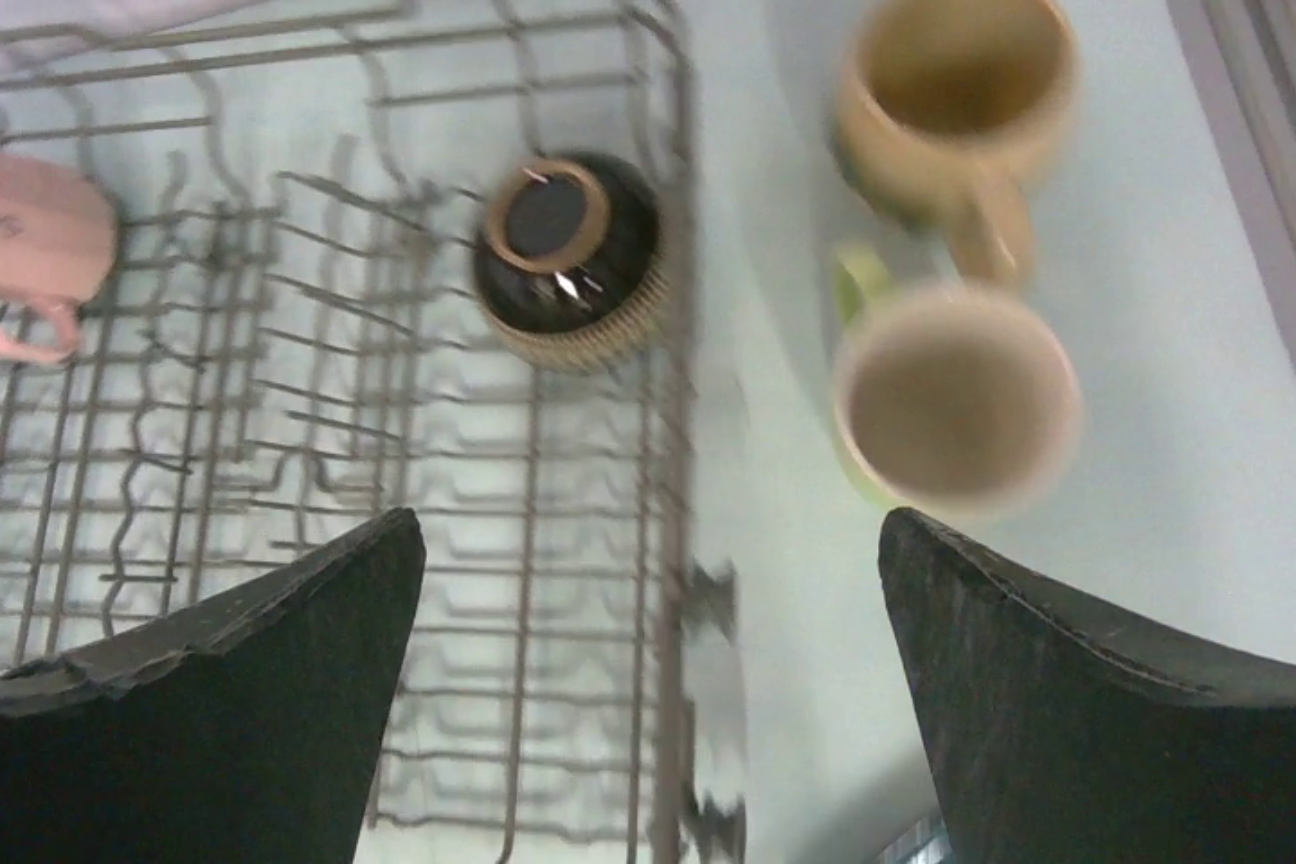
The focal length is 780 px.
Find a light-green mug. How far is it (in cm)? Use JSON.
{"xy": [956, 396], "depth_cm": 29.8}
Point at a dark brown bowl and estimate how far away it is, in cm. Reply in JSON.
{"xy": [569, 234], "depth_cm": 34.0}
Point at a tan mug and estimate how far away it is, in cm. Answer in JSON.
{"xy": [953, 81], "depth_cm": 33.4}
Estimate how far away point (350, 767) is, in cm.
11.4
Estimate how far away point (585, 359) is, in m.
0.375
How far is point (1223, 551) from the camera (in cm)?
33.2
